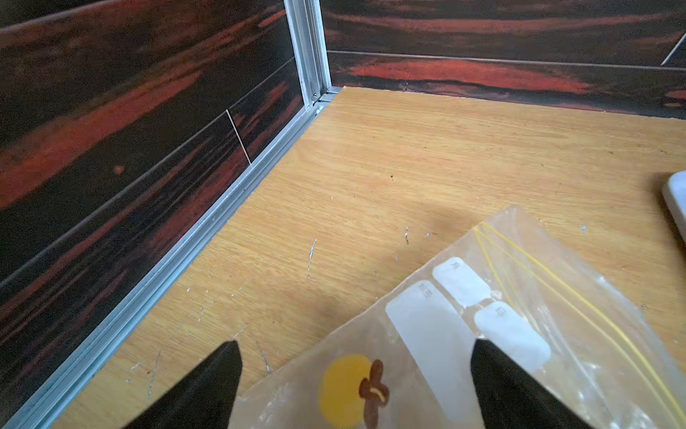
Question: wrist camera: gripper needs up or down to point at the ziploc bag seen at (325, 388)?
Answer: Down

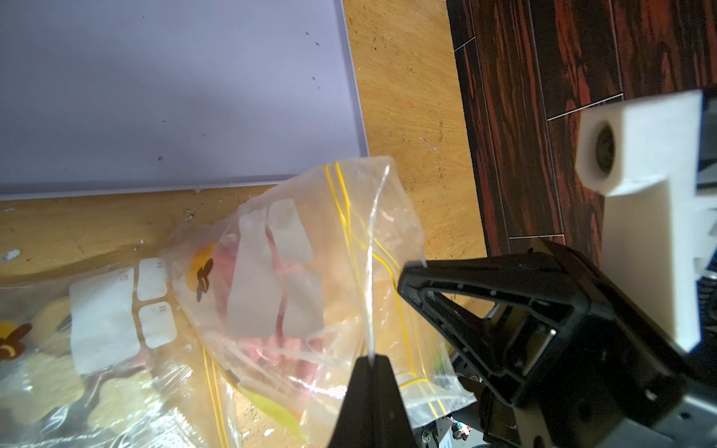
Question: wrist camera: gripper needs up or down to point at the ziploc bag seen at (110, 377)?
Answer: Down

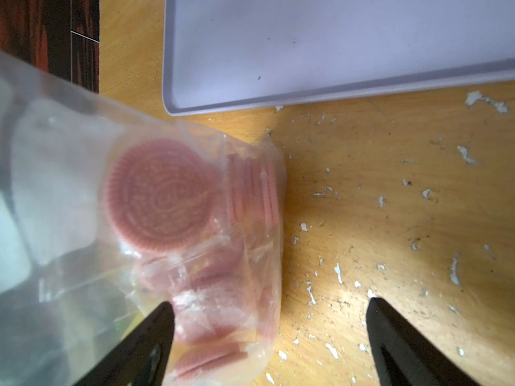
Question: wrist camera: gripper needs up or down to point at the tray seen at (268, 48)?
Answer: Up

